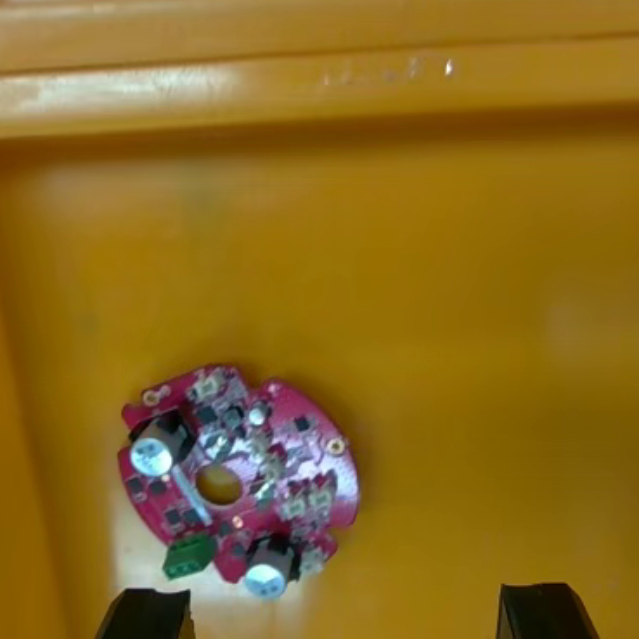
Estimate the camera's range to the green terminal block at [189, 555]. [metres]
0.255 m.

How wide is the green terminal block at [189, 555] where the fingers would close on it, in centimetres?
2.0 cm.

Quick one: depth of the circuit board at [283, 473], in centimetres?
25.0 cm.

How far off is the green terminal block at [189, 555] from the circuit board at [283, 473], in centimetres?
4.9 cm.

